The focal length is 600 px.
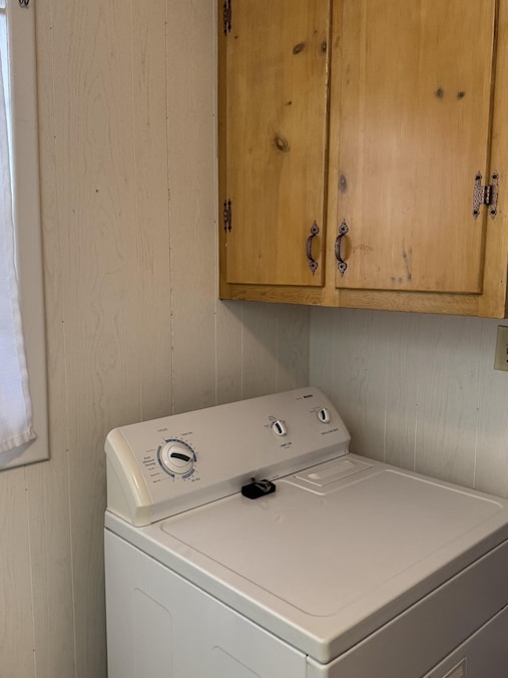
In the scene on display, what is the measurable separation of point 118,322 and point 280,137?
616mm

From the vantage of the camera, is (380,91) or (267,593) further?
(380,91)

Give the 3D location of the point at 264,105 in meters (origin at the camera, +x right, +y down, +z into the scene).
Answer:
(0.03, -0.59, 1.53)

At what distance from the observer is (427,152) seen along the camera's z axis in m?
1.22

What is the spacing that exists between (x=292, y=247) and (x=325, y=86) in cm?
38

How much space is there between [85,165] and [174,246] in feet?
1.04

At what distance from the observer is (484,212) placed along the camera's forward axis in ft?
3.76

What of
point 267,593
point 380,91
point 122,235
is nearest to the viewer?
point 267,593

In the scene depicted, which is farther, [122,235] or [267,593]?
[122,235]

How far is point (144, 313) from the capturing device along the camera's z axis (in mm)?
1582

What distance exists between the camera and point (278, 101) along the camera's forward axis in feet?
4.88

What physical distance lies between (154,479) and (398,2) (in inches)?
44.7

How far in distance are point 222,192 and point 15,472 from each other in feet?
2.98

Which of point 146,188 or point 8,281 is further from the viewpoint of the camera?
point 146,188

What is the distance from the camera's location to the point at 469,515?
4.46ft

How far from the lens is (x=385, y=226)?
4.27ft

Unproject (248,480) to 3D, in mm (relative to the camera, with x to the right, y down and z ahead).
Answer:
(-13, 357, 1509)

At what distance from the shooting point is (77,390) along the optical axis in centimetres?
146

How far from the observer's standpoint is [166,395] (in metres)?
1.66

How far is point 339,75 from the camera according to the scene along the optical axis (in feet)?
4.44

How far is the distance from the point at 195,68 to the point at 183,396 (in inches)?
35.2

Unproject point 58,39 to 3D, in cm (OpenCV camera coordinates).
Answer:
(-44, -67, 135)

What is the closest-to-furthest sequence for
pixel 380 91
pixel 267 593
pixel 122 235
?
1. pixel 267 593
2. pixel 380 91
3. pixel 122 235
